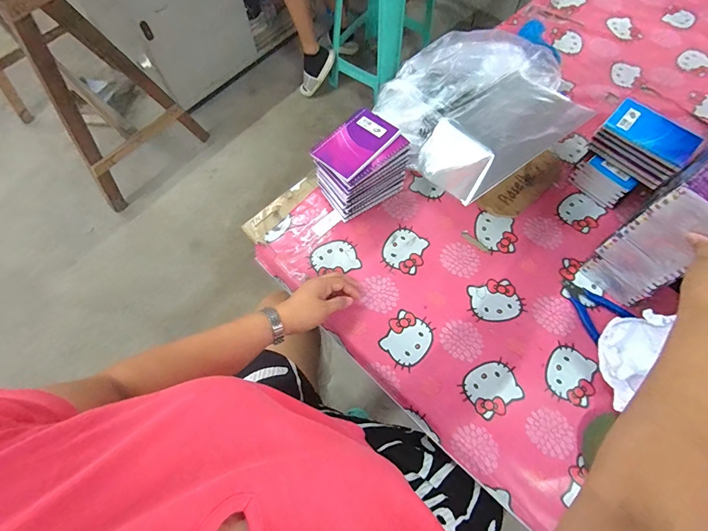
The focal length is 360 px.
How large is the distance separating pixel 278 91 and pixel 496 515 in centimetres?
176.1

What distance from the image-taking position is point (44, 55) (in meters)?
1.077

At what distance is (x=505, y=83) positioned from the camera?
633 mm

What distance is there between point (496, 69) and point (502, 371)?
1.687 feet

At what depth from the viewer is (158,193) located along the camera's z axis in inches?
60.08

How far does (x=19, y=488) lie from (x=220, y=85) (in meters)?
1.872

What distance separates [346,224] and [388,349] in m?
0.234

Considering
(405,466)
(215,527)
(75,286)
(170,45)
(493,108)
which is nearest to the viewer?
(215,527)

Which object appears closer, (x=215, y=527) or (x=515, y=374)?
(x=215, y=527)

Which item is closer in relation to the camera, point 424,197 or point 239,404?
point 239,404

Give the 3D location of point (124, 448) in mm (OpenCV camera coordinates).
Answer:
(-143, 114, 226)

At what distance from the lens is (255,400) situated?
314mm

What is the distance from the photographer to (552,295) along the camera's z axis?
60.0cm

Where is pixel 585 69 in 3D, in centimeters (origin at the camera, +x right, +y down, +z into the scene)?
(50.2, -42.5, 78.5)

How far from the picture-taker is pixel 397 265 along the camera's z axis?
2.047ft

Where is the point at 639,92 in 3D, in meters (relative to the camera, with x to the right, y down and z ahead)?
(0.596, -0.362, 0.755)

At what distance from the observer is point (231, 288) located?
1380 mm

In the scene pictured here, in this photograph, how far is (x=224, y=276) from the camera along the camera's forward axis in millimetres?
1381

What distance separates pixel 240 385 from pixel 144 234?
1.349 meters

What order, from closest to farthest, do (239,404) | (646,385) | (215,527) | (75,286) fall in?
(215,527) < (239,404) < (646,385) < (75,286)

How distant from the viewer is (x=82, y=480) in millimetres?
198

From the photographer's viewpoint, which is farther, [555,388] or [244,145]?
[244,145]

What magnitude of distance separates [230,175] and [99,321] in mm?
757
